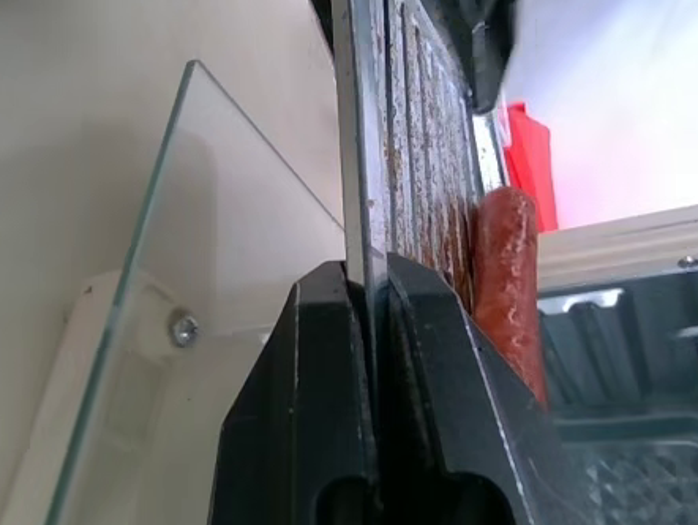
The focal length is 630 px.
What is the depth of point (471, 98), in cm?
17.3
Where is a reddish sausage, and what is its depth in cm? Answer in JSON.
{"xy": [507, 214], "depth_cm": 14.6}
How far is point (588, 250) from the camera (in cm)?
26.9
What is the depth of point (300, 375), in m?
0.07
